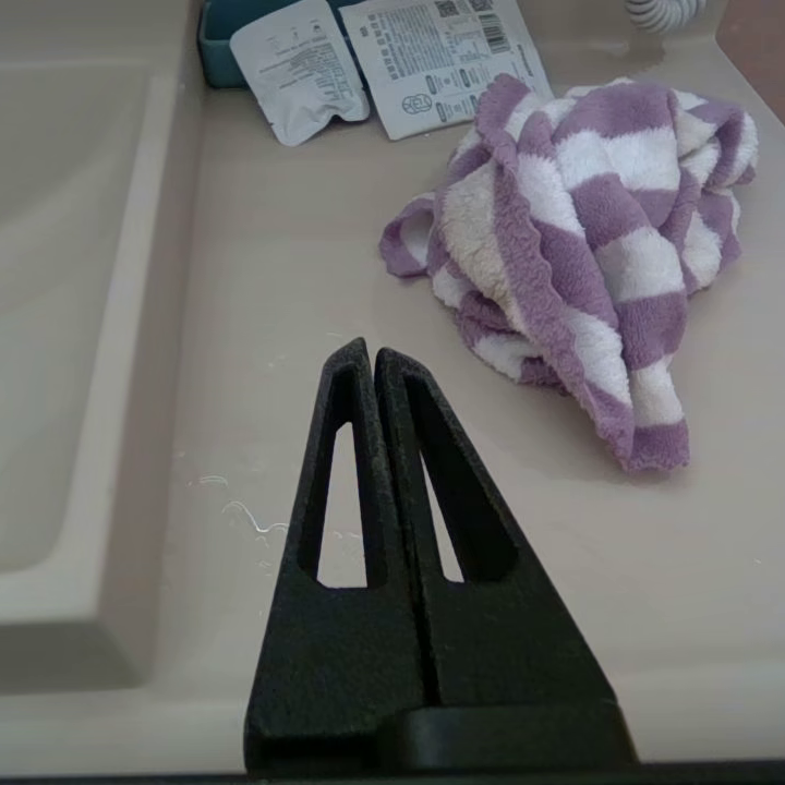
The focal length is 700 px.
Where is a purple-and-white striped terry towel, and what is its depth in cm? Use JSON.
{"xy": [569, 236], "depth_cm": 27.5}
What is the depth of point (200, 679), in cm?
24.6
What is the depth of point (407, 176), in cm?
40.4
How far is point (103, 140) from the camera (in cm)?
39.0
